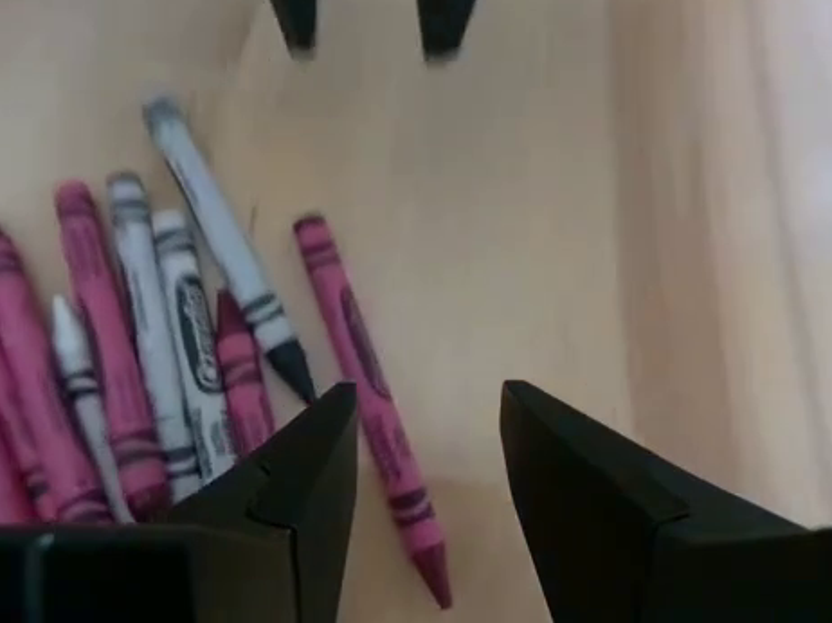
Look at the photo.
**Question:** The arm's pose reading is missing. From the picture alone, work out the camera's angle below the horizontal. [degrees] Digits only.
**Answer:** 68

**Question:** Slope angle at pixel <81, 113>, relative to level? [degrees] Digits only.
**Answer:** 0

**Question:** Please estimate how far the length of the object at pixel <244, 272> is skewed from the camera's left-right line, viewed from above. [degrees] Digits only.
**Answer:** 60

